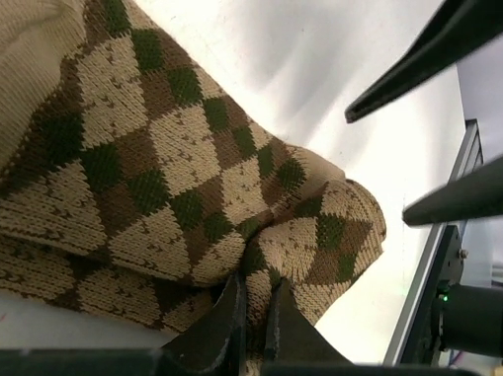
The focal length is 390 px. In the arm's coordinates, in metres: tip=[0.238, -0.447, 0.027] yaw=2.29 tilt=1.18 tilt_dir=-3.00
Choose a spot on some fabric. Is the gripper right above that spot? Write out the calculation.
Fabric: pixel (125, 187)
Where the gripper would land: (264, 285)
Error right in the image: about -0.055 m
Error up in the image: about 0.032 m
Image right, in the arm's axes = (cos(yaw), sin(yaw)) = (cos(2.29), sin(2.29)) = (-0.659, 0.752)
Image up, in the arm's axes = (-sin(yaw), cos(yaw)) = (-0.752, -0.659)
Move = error right * image right + error up * image up = -0.055 * (-0.659, 0.752) + 0.032 * (-0.752, -0.659) = (0.012, -0.062) m
New position = tip + move = (0.238, -0.447) + (0.012, -0.062) = (0.250, -0.509) m
Length of the move = sqrt(0.012^2 + (-0.062)^2) = 0.063 m
Lined up (within 0.02 m)? 0.063 >= 0.02, so no
